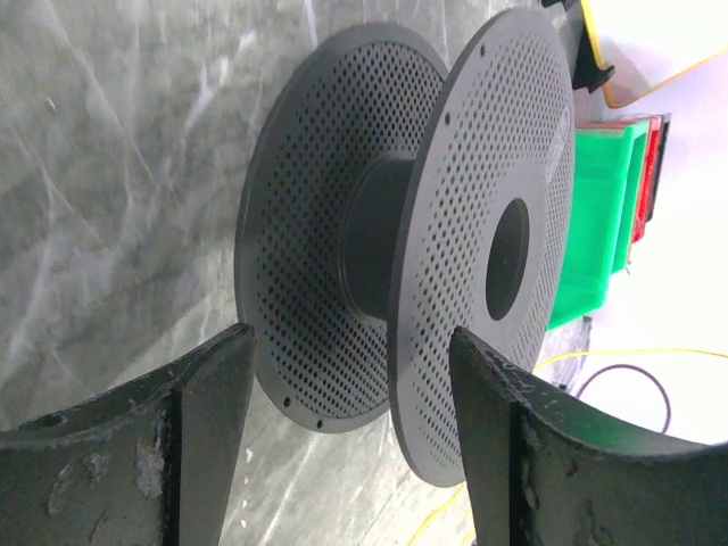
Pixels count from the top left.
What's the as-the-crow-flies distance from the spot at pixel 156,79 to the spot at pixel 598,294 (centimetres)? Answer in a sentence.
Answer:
The direct distance between the spot at pixel 156,79 and the spot at pixel 598,294 works out to 36.5 cm.
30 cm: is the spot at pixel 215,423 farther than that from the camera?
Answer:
no
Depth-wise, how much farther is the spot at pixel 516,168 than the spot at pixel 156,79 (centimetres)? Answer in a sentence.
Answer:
Behind the spot at pixel 156,79, at a greater camera distance, sits the spot at pixel 516,168, by 5.9 cm.
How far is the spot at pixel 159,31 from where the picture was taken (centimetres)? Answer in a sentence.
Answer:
The spot at pixel 159,31 sits 13.5 cm from the camera.
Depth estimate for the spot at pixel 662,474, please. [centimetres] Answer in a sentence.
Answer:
The z-distance from the camera to the spot at pixel 662,474 is 4.4 cm.
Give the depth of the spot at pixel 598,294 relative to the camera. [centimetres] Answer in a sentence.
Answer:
Measured from the camera, the spot at pixel 598,294 is 39.5 cm away.
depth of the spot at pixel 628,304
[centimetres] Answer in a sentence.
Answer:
The spot at pixel 628,304 appears at a camera distance of 83.5 cm.
